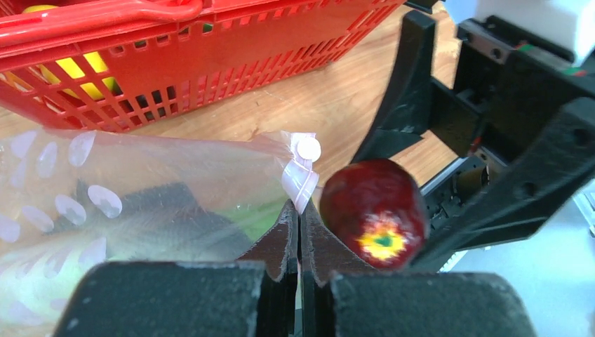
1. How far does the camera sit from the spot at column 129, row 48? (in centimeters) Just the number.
20.2
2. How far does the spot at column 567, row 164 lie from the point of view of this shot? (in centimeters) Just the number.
12.4
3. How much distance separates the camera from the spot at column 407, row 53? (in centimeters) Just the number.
18.6
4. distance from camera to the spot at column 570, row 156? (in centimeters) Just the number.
12.2
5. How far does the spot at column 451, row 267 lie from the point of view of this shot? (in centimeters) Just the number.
48.5
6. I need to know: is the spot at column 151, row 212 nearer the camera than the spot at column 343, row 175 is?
No
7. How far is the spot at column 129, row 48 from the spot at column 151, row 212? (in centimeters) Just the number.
12.9
